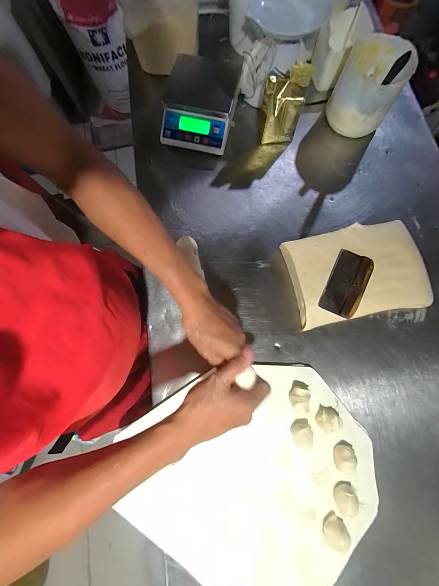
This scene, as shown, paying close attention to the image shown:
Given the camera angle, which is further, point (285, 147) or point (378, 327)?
point (285, 147)

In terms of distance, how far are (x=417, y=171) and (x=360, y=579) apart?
0.95 metres

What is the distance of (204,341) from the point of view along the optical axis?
0.34m

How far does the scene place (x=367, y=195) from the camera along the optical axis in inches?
25.01

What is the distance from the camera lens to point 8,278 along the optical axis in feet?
0.69

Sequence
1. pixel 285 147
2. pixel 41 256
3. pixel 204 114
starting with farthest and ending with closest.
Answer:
pixel 285 147 > pixel 204 114 > pixel 41 256

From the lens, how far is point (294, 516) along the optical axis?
0.47 metres

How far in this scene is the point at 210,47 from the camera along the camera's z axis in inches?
33.11

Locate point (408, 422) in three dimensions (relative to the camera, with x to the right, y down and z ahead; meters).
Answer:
(0.402, 0.275, 0.496)

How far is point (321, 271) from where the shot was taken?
1.756 ft

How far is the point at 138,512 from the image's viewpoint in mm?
460

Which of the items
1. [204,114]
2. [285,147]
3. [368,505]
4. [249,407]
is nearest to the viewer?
[249,407]

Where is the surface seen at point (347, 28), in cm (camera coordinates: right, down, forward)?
(35.7, -73.8, 65.0)

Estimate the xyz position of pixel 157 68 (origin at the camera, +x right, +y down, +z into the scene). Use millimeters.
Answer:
(-201, -725, 752)

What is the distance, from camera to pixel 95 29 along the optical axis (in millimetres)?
1319

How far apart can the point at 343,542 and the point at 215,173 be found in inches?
32.63

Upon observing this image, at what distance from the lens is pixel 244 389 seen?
331 millimetres

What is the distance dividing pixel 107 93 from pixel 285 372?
2.02 meters

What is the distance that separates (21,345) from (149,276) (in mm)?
345

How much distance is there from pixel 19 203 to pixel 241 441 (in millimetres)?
570

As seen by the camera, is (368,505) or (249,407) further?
(368,505)

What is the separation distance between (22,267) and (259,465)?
0.56 meters
